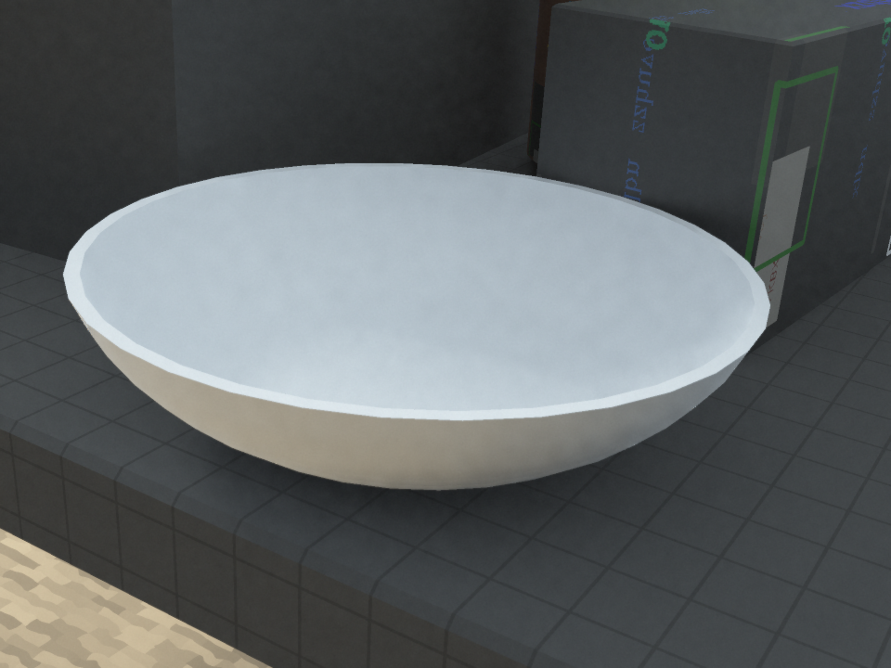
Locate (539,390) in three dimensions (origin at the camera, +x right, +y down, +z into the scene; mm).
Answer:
(21, 12, 252)

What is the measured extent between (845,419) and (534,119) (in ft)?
0.64

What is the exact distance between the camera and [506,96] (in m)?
0.45

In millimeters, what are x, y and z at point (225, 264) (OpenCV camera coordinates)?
(-53, -17, 273)

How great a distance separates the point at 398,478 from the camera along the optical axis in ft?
0.62

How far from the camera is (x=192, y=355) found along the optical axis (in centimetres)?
24.5

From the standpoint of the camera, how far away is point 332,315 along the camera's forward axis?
0.28 m

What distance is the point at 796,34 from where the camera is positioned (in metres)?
0.26

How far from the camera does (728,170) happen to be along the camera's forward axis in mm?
265

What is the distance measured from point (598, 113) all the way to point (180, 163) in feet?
0.34

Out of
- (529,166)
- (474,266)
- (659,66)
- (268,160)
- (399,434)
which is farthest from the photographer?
(529,166)

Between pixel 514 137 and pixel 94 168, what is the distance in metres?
0.21

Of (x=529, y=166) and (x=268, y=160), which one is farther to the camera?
(x=529, y=166)

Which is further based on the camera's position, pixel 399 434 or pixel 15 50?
pixel 15 50

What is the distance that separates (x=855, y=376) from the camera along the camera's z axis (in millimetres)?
277

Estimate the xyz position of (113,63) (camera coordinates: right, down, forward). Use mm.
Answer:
(-83, -67, 284)

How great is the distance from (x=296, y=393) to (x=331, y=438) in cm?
6.6

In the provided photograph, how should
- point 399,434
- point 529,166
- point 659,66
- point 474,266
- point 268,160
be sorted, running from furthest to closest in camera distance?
point 529,166, point 268,160, point 474,266, point 659,66, point 399,434

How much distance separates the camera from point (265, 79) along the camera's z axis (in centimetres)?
30.9

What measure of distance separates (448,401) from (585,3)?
11.1 centimetres

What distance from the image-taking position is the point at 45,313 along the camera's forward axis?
284 mm

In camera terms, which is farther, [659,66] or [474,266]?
[474,266]

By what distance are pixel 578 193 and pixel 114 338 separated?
13.6 centimetres
